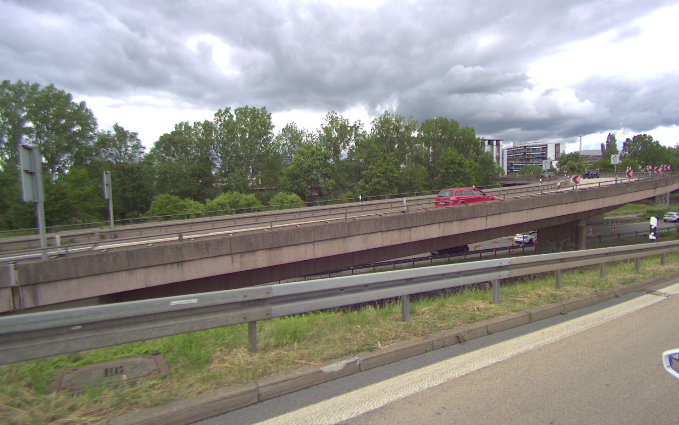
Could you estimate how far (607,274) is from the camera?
25.9 feet

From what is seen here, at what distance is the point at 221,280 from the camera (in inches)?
617

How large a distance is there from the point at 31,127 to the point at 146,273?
5949 centimetres

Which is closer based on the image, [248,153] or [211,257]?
[211,257]

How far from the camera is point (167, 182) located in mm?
58210

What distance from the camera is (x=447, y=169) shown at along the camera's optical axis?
6923cm

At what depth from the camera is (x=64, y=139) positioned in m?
53.7

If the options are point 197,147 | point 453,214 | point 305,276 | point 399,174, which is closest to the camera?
point 453,214

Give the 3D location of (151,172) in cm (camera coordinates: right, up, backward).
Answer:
(-3374, 726, -6154)

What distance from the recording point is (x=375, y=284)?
23.5m

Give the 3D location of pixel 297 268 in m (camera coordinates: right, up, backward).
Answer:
(-2.22, -2.53, -17.17)

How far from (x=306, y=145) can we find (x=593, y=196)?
160 feet

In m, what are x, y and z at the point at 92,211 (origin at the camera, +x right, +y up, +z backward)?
(-36.21, 0.54, -50.42)

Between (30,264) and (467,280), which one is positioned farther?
(30,264)

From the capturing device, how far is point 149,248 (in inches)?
426

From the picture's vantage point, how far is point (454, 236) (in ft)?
71.0

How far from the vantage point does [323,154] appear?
2572 inches

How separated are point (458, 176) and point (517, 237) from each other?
1077 inches

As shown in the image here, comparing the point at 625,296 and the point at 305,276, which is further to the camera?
the point at 305,276

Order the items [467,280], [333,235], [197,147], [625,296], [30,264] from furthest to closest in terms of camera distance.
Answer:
[197,147] > [333,235] > [30,264] > [625,296] > [467,280]

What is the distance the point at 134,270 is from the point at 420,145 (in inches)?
2810

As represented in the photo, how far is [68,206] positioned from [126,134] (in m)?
17.7

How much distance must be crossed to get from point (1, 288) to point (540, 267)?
1305 cm
